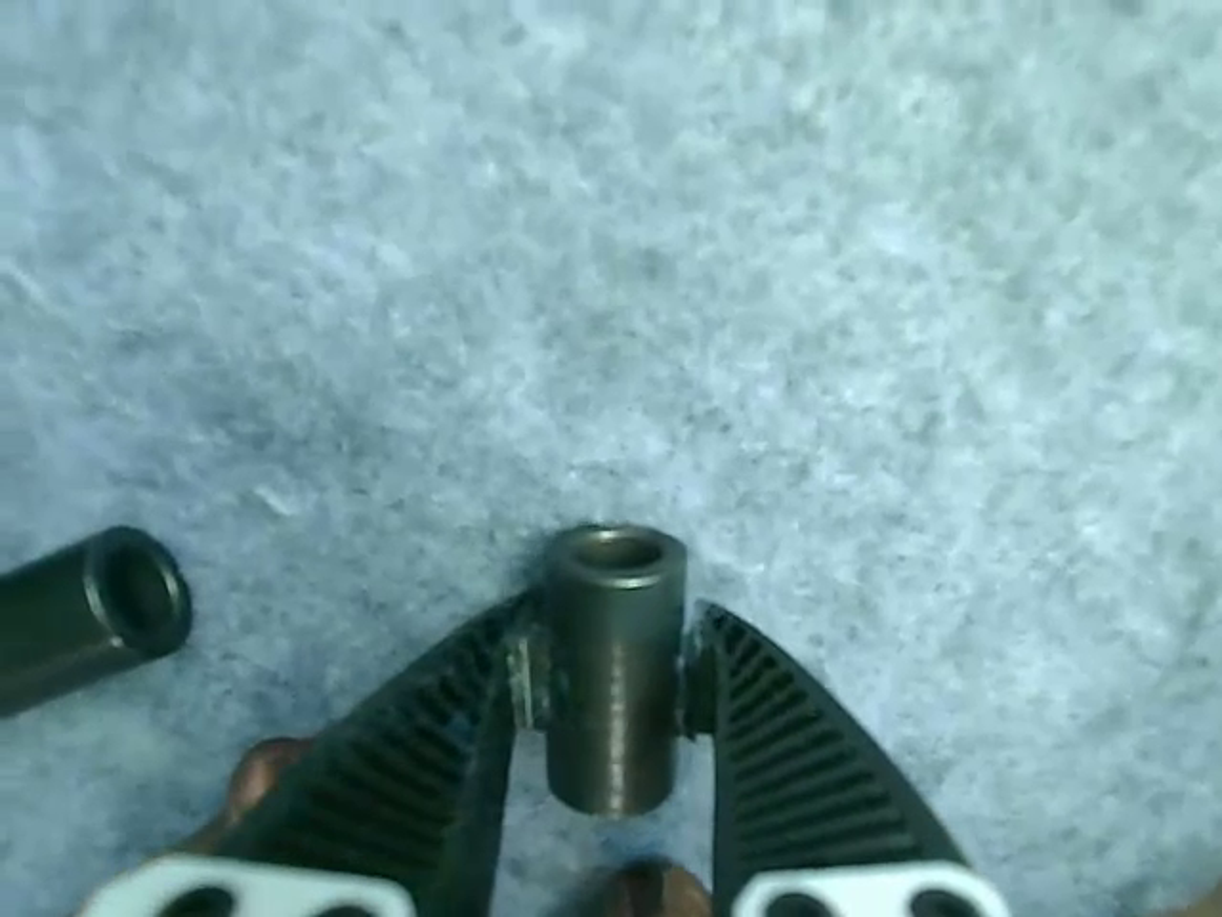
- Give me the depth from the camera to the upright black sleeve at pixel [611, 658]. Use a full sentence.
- The camera depth at the upright black sleeve at pixel [611, 658] is 104 millimetres.
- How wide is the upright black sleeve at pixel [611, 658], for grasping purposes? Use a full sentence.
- A gripper closing on the upright black sleeve at pixel [611, 658] needs an opening of about 17 millimetres.
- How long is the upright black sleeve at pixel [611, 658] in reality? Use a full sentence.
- Measured end to end, the upright black sleeve at pixel [611, 658] is approximately 37 millimetres.
